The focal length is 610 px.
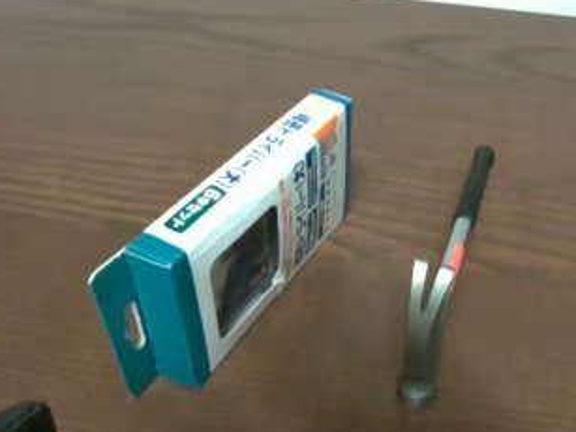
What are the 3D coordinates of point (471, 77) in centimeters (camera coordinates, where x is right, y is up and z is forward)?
(14.6, 11.0, 46.8)

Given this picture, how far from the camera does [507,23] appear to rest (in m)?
0.54

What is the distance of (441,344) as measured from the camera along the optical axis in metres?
0.28

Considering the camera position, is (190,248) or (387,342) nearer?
(190,248)

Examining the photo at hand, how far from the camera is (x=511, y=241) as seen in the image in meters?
0.33

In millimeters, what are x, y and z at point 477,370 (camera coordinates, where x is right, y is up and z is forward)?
(87, -71, 270)

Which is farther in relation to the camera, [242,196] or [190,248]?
[242,196]

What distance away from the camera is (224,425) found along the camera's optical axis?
0.26 meters

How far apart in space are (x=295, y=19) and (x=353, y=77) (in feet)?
0.38

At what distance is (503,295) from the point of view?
0.30 metres

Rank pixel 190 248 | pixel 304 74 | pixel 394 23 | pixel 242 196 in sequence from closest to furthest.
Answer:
pixel 190 248 → pixel 242 196 → pixel 304 74 → pixel 394 23

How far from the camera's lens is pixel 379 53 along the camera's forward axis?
1.646ft

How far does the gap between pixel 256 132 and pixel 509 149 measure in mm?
172

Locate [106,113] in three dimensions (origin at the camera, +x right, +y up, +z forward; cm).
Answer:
(-12.2, 7.1, 44.7)

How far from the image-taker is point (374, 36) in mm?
526

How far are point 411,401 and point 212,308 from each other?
9.3 cm

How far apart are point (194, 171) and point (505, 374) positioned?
0.22m

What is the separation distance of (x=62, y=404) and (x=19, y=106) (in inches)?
10.10

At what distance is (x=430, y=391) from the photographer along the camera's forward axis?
0.26 meters

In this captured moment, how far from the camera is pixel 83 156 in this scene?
1.344 feet

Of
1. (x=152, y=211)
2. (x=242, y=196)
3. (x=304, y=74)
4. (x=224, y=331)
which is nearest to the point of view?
(x=242, y=196)

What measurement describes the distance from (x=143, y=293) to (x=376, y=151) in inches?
8.20

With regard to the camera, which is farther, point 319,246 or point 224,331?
point 319,246
